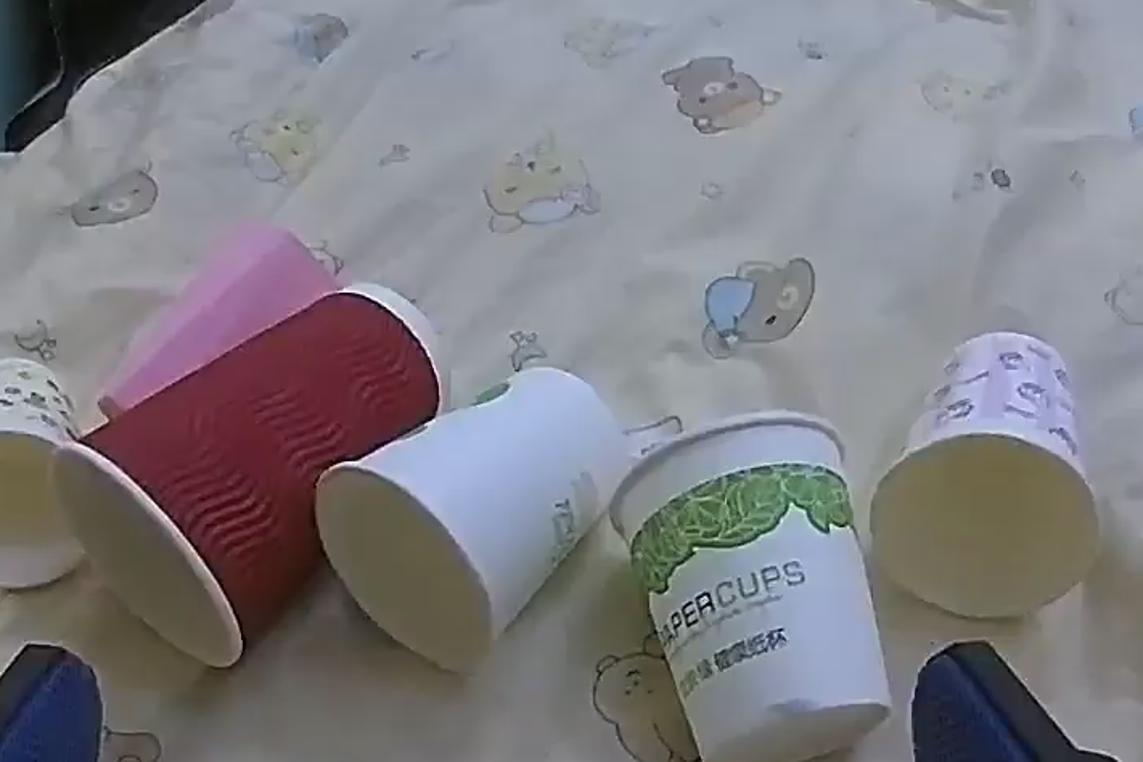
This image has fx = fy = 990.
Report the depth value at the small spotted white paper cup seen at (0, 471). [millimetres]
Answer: Looks like 317 mm.
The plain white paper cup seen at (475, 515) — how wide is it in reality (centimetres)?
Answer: Looks like 5.9 cm.
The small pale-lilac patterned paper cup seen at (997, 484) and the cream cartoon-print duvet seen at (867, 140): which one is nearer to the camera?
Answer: That's the small pale-lilac patterned paper cup.
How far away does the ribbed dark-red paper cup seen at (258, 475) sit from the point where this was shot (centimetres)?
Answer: I'd estimate 29.2 cm.
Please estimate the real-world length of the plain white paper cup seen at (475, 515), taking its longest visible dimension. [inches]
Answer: It comes to about 3.9 in.
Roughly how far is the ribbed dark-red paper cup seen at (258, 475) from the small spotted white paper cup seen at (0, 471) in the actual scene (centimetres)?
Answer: Somewhere around 10.6 cm.
